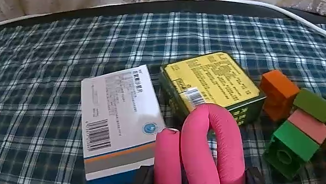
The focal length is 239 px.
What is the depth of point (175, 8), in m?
0.332
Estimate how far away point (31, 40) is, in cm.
28.1
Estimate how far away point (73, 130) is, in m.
0.188
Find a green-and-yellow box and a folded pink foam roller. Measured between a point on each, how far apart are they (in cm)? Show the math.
Green-and-yellow box: at (212, 83), depth ~ 18.5 cm
Folded pink foam roller: at (200, 176), depth ~ 10.8 cm
Gap across the image ~ 5.2 cm
Depth gap = 18.5 - 10.8 = 7.7 cm
Straight-line distance = sqrt(gap across the image**2 + depth gap**2) = sqrt(5.2**2 + 7.7**2) = 9.3 cm
